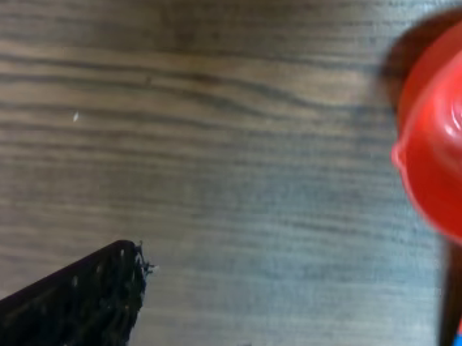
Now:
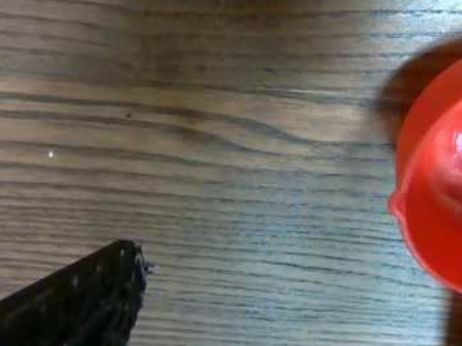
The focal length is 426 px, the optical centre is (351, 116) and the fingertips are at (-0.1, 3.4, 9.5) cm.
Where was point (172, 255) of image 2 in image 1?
[188, 215]
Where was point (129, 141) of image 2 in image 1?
[149, 105]
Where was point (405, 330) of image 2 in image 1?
[406, 286]
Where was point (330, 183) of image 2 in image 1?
[337, 145]
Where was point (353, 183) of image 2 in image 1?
[358, 145]
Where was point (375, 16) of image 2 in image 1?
out of view
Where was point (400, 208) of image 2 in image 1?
[400, 160]
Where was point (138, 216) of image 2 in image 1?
[156, 177]
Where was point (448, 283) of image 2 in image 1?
[447, 235]
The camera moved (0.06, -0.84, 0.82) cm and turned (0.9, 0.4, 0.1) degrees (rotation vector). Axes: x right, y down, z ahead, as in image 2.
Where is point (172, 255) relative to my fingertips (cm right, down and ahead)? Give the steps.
In image 1: (188, 215)
Lens distortion: small
Corrected for the turn = (188, 215) rotated by (-0.9, -0.4, -0.1) degrees = (184, 223)
Parallax in y = 223 - 255 = -32 px
Pixels from centre = 223 - 116 = 107 px
Depth = (focal length * move down - pixels from centre * move ahead) / parallax = (426 * (-0.84) - 107 * 0.82) / (-32) = (-357.84 - 87.74) / (-32) = -445.58 / (-32) = 13.9 cm
Right of the camera = (x - centre x) * depth / focal length = (172 - 351) * 13.9 / 426 = -5.8 cm
Down from the camera = (y - centre y) * depth / focal length = (255 - 116) * 13.9 / 426 = 4.5 cm
From the fingertips = (right, down, depth) - fingertips = (-5.8, 4.5, 13.9) - (-0.1, 3.4, 9.5) = (-5.7, 1.1, 4.4) cm
Would the fingertips close on that exact spot? no
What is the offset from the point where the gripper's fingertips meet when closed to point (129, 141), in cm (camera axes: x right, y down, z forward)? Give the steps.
In image 1: (149, 105)
Lens distortion: small
Corrected for the turn = (149, 105) rotated by (-0.9, -0.4, -0.1) degrees = (145, 112)
Parallax in y = 112 - 141 = -29 px
Pixels from centre = 112 - 116 = -4 px
Depth = (focal length * move down - pixels from centre * move ahead) / parallax = (426 * (-0.84) - (-4) * 0.82) / (-29) = (-357.84 - (-3.28)) / (-29) = -354.56 / (-29) = 12.2 cm
Right of the camera = (x - centre x) * depth / focal length = (129 - 351) * 12.2 / 426 = -6.4 cm
Down from the camera = (y - centre y) * depth / focal length = (141 - 116) * 12.2 / 426 = 0.7 cm
From the fingertips = (right, down, depth) - fingertips = (-6.4, 0.7, 12.2) - (-0.1, 3.4, 9.5) = (-6.3, -2.7, 2.7) cm
Would the fingertips close on that exact spot? no
